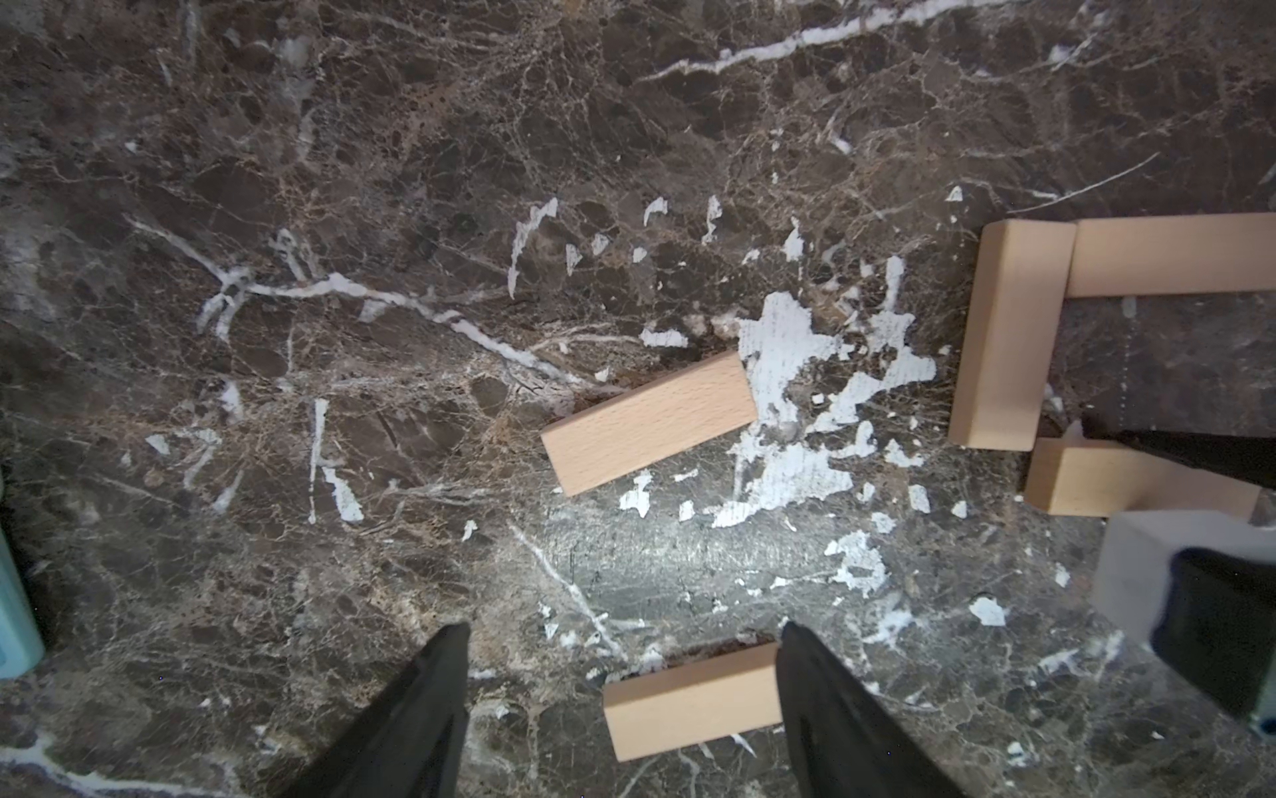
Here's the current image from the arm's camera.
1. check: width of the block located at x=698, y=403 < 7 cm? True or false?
True
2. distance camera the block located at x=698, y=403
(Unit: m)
About 0.188 m
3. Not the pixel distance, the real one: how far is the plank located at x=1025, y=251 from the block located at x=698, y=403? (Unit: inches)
About 5.7 in
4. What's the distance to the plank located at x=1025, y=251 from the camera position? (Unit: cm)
About 18.2 cm
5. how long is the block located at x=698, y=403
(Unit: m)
About 0.089 m
